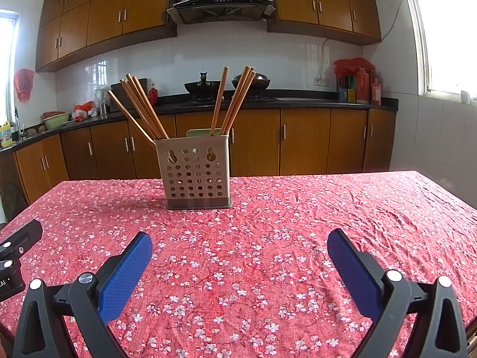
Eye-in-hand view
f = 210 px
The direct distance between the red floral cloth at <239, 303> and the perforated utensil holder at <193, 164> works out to 24.5 centimeters.
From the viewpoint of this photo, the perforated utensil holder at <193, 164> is 37.0 centimeters away.
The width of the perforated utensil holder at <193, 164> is 12.8 centimeters.
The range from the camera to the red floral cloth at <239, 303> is 20.4 centimeters.
